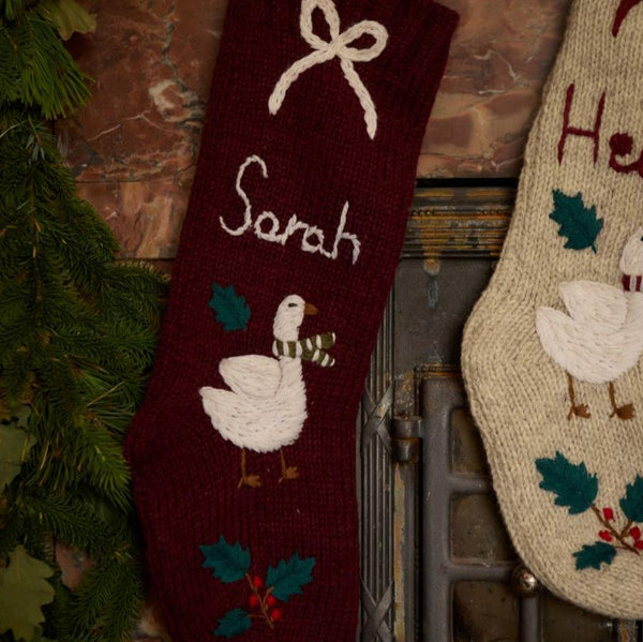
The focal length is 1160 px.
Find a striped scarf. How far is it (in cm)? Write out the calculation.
Location: (308, 348)
Endpoints: (272, 348), (330, 347)
Apparent span = √((330 - 272)² + (348 - 347)²) = 58 px
Physical span ≈ 5.0 cm
Depth = focal length · physical span / apparent span = 1160 · 5.0 / 58 = 100.0 cm
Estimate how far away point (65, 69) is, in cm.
95.9
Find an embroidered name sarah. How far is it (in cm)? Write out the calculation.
Location: (293, 225)
Endpoints: (237, 193), (358, 255)
Apparent span = √((358 - 237)² + (255 - 193)²) = 136 px
Physical span ≈ 11.7 cm
Depth = focal length · physical span / apparent span = 1160 · 11.7 / 136 = 99.8 cm
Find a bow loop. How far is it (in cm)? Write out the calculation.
Location: (358, 34)
Endpoints: (343, 50), (386, 31)
Apparent span = √((386 - 343)² + (50 - 31)²) = 47 px
Physical span ≈ 4.1 cm
Depth = focal length · physical span / apparent span = 1160 · 4.1 / 47 = 101.2 cm
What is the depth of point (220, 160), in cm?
99.3
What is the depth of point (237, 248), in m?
0.991
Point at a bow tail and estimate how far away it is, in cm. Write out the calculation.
Location: (361, 96)
Endpoints: (345, 59), (374, 137)
Apparent span = √((374 - 345)² + (137 - 59)²) = 83 px
Physical span ≈ 7.2 cm
Depth = focal length · physical span / apparent span = 1160 · 7.2 / 83 = 100.6 cm
